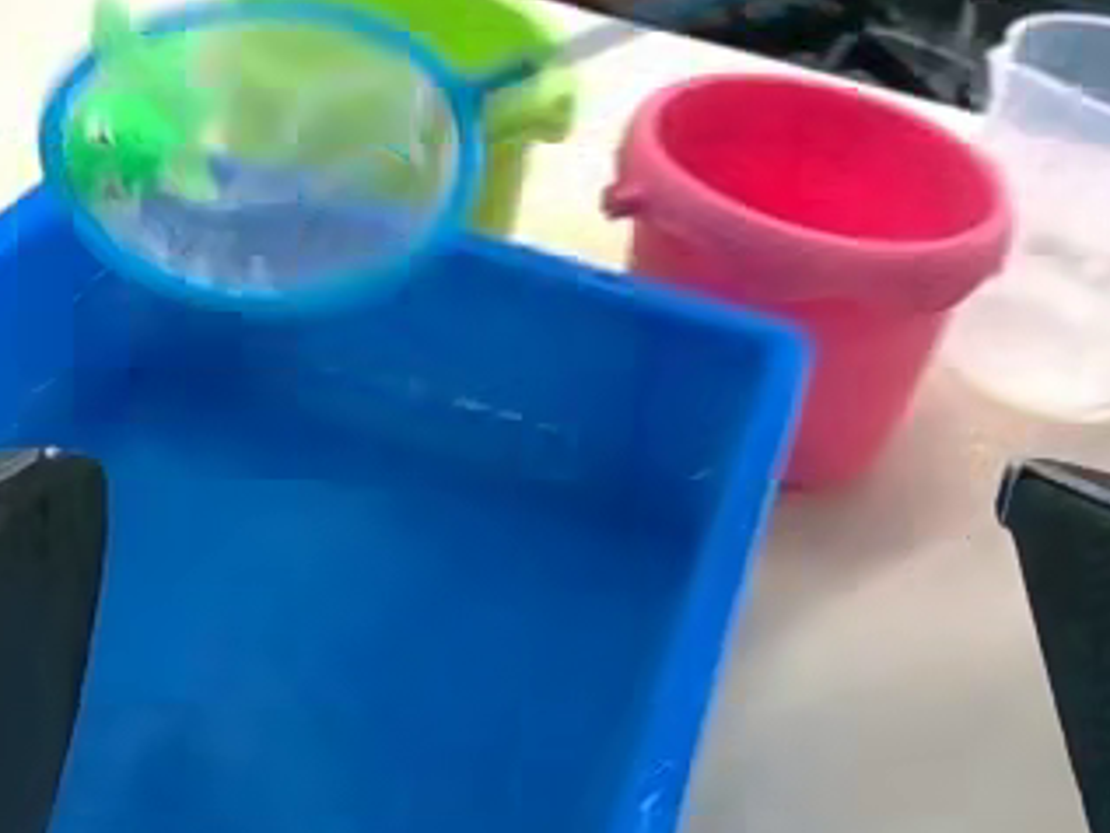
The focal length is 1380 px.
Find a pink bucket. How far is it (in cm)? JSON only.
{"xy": [751, 222], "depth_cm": 33.6}
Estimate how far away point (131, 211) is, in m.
0.245
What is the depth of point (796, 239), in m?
0.333
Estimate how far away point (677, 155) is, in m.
0.409
